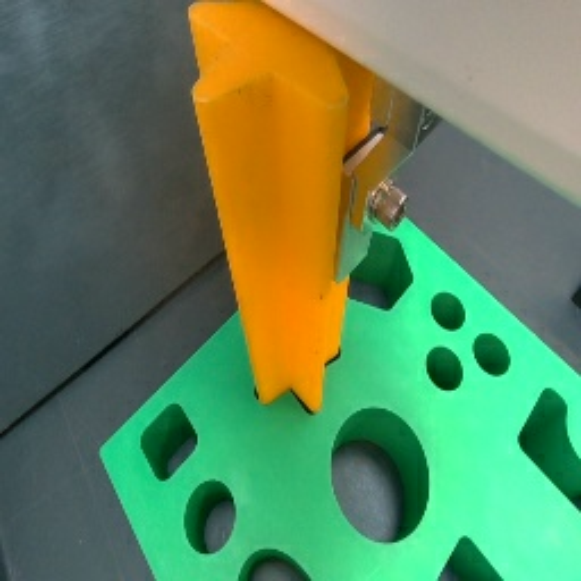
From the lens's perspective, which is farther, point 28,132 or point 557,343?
point 557,343

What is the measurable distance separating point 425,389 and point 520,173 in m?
0.246

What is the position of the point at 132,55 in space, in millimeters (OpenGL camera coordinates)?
(-111, 132, -260)

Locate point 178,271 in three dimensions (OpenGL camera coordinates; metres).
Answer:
(-0.087, 0.013, -0.292)

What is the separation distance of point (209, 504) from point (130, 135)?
0.673ft

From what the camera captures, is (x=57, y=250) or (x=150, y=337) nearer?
(x=57, y=250)

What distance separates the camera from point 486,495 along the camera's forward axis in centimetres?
18.4

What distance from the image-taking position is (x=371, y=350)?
220mm

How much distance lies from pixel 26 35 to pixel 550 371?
1.207ft

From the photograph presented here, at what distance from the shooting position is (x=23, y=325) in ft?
0.811

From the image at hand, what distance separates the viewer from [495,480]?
0.187 meters

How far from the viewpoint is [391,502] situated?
0.227 m

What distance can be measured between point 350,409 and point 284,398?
0.038 m

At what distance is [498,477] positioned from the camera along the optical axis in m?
0.187

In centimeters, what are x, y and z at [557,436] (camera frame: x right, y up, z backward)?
(16.0, -6.3, -20.5)

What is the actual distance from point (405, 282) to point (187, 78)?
205 mm

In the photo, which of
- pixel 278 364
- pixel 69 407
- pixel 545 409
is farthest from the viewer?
pixel 69 407

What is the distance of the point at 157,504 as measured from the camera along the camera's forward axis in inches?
7.31

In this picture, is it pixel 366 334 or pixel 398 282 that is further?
pixel 398 282

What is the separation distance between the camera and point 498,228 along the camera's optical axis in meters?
0.322

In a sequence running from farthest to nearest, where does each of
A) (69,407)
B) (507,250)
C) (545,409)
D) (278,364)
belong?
(507,250)
(69,407)
(545,409)
(278,364)

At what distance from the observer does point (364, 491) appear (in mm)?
230

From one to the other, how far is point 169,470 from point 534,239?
335 mm
